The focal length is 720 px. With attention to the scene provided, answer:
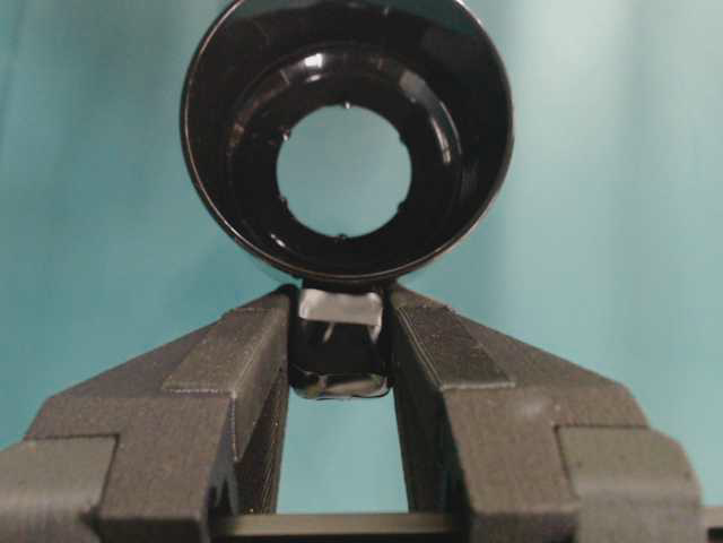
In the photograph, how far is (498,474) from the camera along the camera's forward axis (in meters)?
0.075

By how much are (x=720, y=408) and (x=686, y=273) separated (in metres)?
0.048

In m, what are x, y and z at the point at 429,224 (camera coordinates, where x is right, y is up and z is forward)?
(0.018, 0.009, 0.159)

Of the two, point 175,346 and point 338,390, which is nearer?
point 175,346

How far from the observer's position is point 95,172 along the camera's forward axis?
0.250 metres

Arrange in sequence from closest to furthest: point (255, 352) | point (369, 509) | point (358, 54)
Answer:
point (255, 352) → point (358, 54) → point (369, 509)

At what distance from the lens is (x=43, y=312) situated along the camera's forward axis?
240mm

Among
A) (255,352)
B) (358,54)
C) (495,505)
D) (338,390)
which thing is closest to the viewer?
(495,505)

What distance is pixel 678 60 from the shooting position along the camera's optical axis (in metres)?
0.270

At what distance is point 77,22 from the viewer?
0.261 metres

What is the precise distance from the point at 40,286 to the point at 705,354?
9.01 inches

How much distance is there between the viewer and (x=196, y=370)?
0.319ft

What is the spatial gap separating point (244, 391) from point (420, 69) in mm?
90

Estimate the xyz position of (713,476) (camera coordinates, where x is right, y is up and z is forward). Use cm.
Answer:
(12.3, -7.1, 24.0)

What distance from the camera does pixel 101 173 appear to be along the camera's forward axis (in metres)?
0.250

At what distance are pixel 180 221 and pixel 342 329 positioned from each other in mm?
131

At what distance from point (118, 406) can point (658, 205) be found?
0.736 ft

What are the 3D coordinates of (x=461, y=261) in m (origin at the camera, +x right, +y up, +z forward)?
(0.039, 0.002, 0.251)

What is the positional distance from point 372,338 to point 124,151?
0.154 metres

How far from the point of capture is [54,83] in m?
0.256

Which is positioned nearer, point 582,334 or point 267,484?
point 267,484

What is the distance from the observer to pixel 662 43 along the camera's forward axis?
0.271 metres

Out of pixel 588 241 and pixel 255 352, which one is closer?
pixel 255 352
